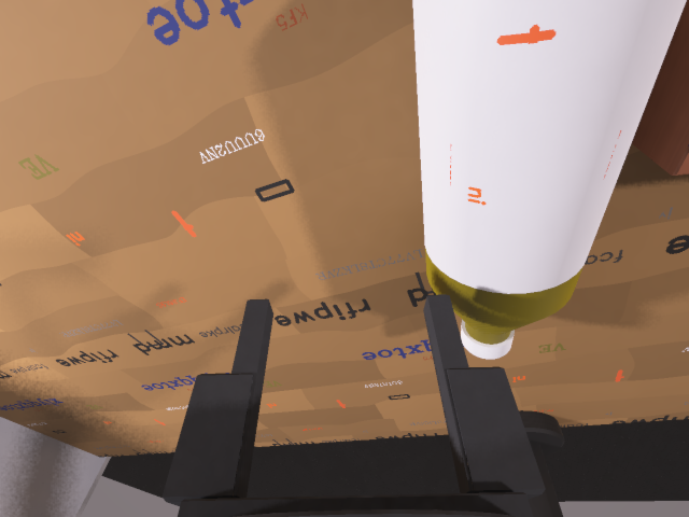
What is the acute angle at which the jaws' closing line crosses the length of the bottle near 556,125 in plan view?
80°.
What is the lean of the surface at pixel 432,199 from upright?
21°.
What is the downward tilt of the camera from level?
47°.
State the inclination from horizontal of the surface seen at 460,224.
44°.
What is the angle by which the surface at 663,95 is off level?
90°.
